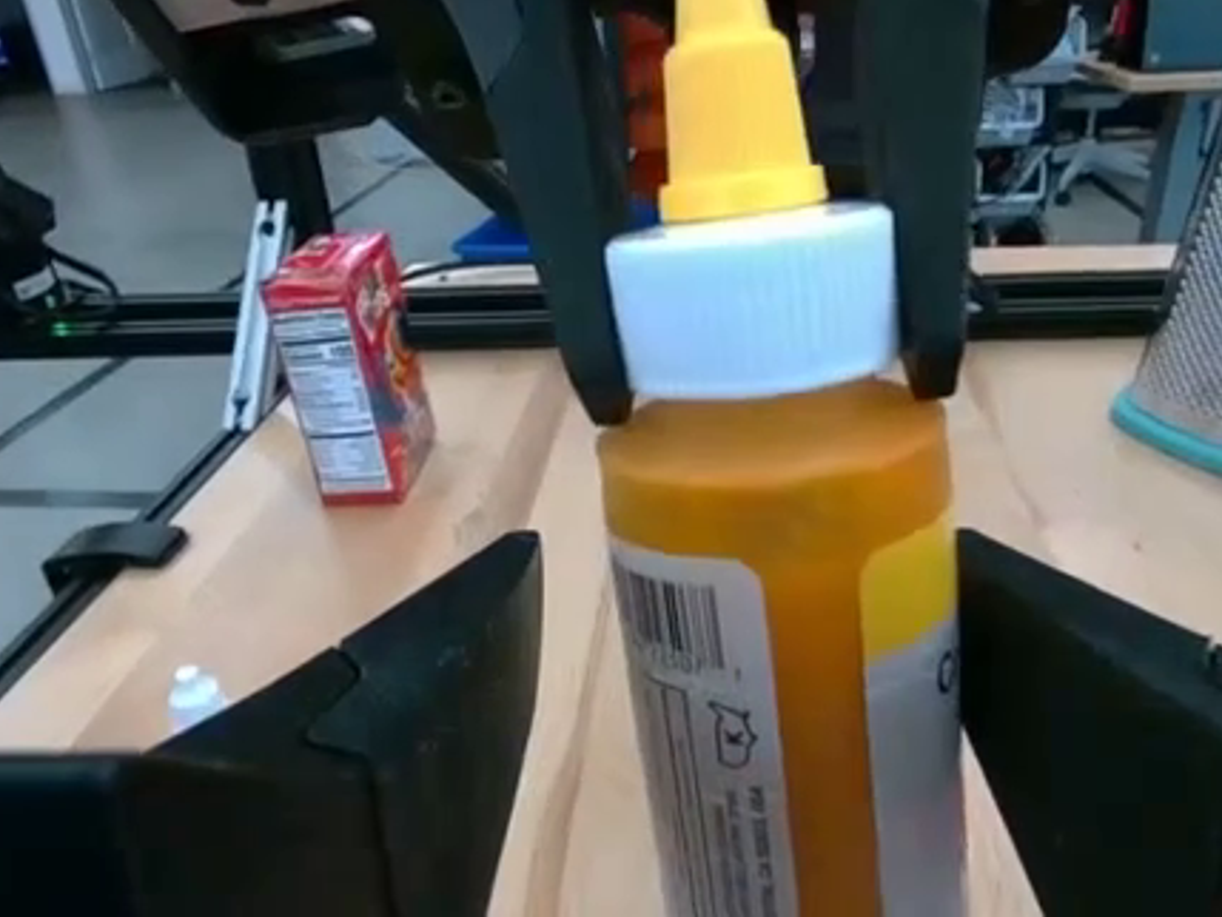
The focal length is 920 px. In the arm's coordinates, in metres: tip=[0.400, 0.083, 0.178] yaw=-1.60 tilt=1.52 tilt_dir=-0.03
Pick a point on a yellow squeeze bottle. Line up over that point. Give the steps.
Yellow squeeze bottle: pixel (776, 462)
Spot straight below the gripper: (732, 565)
Error right in the image ~ 0.004 m
Error up in the image ~ -0.022 m (as if seen from straight overhead; perspective puts the point's pixel above the landing spot)
Image right, in the arm's axes = (cos(yaw), sin(yaw)) = (cos(-1.60), sin(-1.60)) = (-0.029, -1.000)
Image up, in the arm's axes = (-sin(yaw), cos(yaw)) = (1.000, -0.029)
Move = error right * image right + error up * image up = 0.004 * (-0.029, -1.000) + (-0.022) * (1.000, -0.029) = (-0.022, -0.003) m
Goal = tip + move = (0.400, 0.083) + (-0.022, -0.003) = (0.378, 0.080) m
Length of the move = sqrt((-0.022)**2 + (-0.003)**2) = 0.022 m
Lined up already (within 0.02 m)? 0.022 >= 0.02, so no
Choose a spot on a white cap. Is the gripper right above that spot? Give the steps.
White cap: pixel (750, 294)
Spot straight below the gripper: (732, 565)
Error right in the image ~ 0.002 m
Error up in the image ~ -0.018 m (as if seen from straight overhead; perspective puts the point's pixel above the landing spot)
Image right, in the arm's axes = (cos(yaw), sin(yaw)) = (cos(-1.60), sin(-1.60)) = (-0.029, -1.000)
Image up, in the arm's axes = (-sin(yaw), cos(yaw)) = (1.000, -0.029)
Move = error right * image right + error up * image up = 0.002 * (-0.029, -1.000) + (-0.018) * (1.000, -0.029) = (-0.018, -0.001) m
Goal = tip + move = (0.400, 0.083) + (-0.018, -0.001) = (0.382, 0.082) m
Length of the move = sqrt((-0.018)**2 + (-0.001)**2) = 0.018 m
Lined up (within 0.02 m)? 0.018 < 0.02, so yes
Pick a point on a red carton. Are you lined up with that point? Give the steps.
Red carton: pixel (334, 294)
Spot straight below the gripper: (732, 565)
Error right in the image ~ -0.152 m
Error up in the image ~ 0.303 m
Image right, in the arm's axes = (cos(yaw), sin(yaw)) = (cos(-1.60), sin(-1.60)) = (-0.029, -1.000)
Image up, in the arm's axes = (-sin(yaw), cos(yaw)) = (1.000, -0.029)
Move = error right * image right + error up * image up = -0.152 * (-0.029, -1.000) + 0.303 * (1.000, -0.029) = (0.307, 0.143) m
Goal = tip + move = (0.400, 0.083) + (0.307, 0.143) = (0.707, 0.226) m
Length of the move = sqrt(0.307**2 + 0.143**2) = 0.339 m
Lined up (within 0.02 m)? 0.339 >= 0.02, so no
